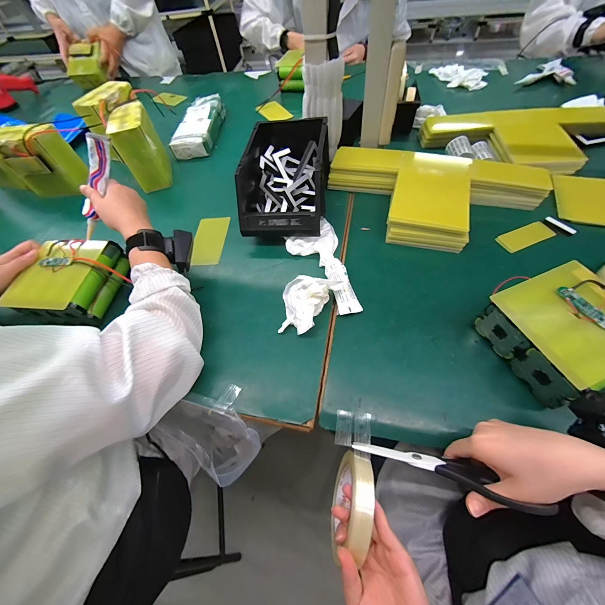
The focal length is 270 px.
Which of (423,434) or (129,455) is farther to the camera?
(129,455)

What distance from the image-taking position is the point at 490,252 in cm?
48.8

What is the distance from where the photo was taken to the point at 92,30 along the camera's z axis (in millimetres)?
1009

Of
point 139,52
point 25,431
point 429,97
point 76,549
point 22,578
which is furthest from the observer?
point 139,52

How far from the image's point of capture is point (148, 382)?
320 mm

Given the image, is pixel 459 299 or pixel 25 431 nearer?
pixel 25 431

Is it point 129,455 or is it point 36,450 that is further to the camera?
point 129,455

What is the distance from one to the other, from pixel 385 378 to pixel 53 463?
37.5 centimetres

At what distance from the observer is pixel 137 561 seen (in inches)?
15.05

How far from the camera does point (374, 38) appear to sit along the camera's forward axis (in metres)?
0.464

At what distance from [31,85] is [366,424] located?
180.4 cm

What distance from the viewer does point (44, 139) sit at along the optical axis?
612 millimetres

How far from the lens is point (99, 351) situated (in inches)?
10.83

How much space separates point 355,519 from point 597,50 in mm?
1355

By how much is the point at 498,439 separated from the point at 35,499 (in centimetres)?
50.5

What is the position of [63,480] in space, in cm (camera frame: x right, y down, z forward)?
(-29.4, 21.9, 33.0)

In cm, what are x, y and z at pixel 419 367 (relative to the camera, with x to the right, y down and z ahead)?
(16.7, 9.4, 38.3)

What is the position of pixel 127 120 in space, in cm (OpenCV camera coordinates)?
(-38.4, -40.0, 58.8)

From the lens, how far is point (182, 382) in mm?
372

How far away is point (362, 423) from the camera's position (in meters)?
0.348

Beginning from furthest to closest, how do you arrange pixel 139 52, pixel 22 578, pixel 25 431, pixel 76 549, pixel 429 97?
pixel 139 52, pixel 429 97, pixel 76 549, pixel 22 578, pixel 25 431

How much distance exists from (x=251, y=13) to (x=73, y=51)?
0.693 metres

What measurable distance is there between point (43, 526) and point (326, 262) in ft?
1.660
